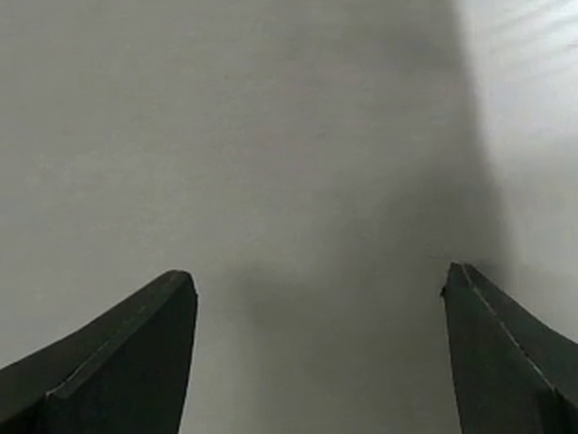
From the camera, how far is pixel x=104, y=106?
18.7 cm or so.
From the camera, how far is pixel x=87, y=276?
20.1 cm or so.
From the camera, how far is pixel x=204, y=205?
18.0 cm or so.
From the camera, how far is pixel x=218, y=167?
17.6 cm or so.
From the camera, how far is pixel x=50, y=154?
19.8 cm or so.
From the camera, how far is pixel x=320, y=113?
16.5 cm or so.
